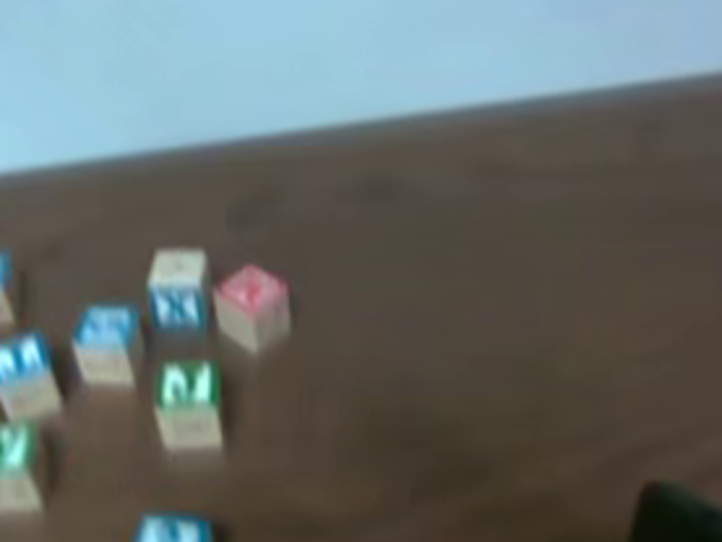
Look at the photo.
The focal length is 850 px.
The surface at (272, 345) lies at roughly 469 millimetres from the camera.
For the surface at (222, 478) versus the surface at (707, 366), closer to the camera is the surface at (222, 478).
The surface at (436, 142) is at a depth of 620 millimetres.
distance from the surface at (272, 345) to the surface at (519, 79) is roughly 296 millimetres
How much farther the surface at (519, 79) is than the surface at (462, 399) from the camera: 201 millimetres.
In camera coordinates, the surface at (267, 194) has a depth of 577 millimetres.
